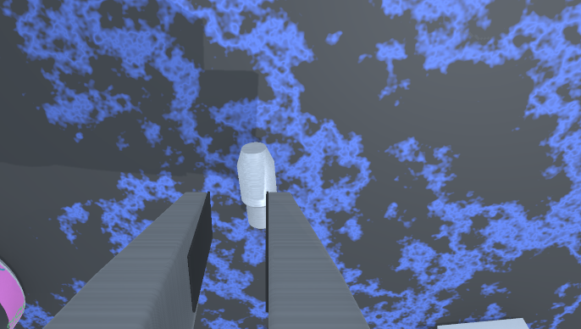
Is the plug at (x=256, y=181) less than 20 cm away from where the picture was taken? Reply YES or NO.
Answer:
YES
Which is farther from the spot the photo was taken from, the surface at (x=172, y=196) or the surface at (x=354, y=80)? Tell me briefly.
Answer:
The surface at (x=172, y=196) lies farther out.
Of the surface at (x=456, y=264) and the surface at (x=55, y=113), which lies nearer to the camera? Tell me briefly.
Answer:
It looks like the surface at (x=55, y=113) is nearer.
